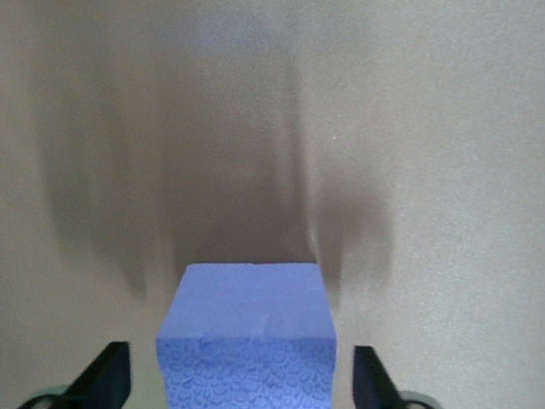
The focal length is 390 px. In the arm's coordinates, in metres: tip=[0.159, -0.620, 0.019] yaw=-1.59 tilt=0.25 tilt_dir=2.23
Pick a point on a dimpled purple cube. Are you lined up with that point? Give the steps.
Dimpled purple cube: at (247, 375)
Going straight down, the gripper lands at: (242, 365)
Offset right in the image: about 0.013 m
Offset up in the image: about 0.024 m (measured in the arm's xy plane; from this camera angle, the point appears below the landing spot)
Image right, in the arm's axes = (cos(yaw), sin(yaw)) = (cos(-1.59), sin(-1.59)) = (-0.019, -1.000)
Image up, in the arm's axes = (-sin(yaw), cos(yaw)) = (1.000, -0.019)
Move = offset right * image right + offset up * image up = 0.013 * (-0.019, -1.000) + 0.024 * (1.000, -0.019) = (0.024, -0.013) m
New position = tip + move = (0.159, -0.620) + (0.024, -0.013) = (0.183, -0.633) m
Length of the move = sqrt(0.024^2 + (-0.013)^2) = 0.027 m
Lined up (within 0.02 m)? 0.027 >= 0.02, so no
